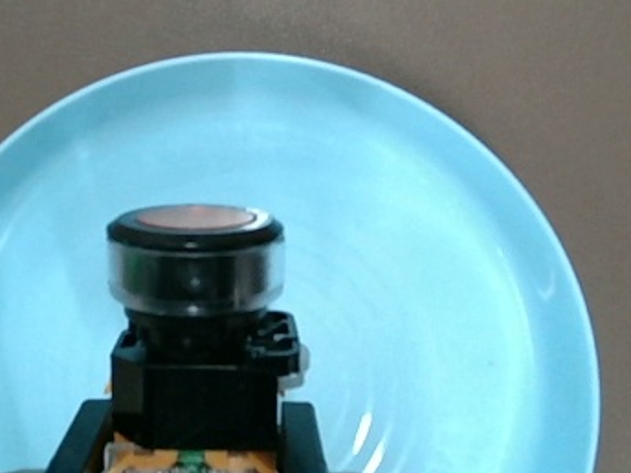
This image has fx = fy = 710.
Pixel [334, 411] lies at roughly 0.206 meters from the camera.
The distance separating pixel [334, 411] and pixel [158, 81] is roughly 0.104 meters.
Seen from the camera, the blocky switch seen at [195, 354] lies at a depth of 0.138 meters.
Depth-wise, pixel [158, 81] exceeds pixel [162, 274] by 0.045 meters.
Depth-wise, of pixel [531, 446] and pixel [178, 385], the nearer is pixel [178, 385].
